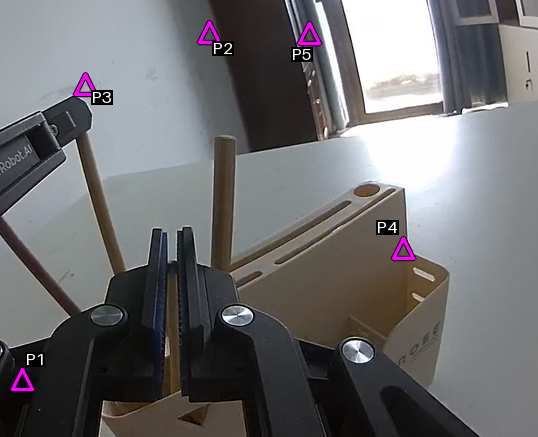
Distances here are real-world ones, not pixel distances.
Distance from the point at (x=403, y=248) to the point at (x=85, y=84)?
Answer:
I'd say 1075 millimeters.
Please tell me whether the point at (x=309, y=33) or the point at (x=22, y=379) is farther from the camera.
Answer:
The farther one is the point at (x=309, y=33).
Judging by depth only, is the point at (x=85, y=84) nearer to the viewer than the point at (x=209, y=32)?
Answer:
yes
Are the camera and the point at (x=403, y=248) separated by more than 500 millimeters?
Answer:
no
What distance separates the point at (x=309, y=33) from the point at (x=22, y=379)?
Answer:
Best guess: 2995 millimeters.
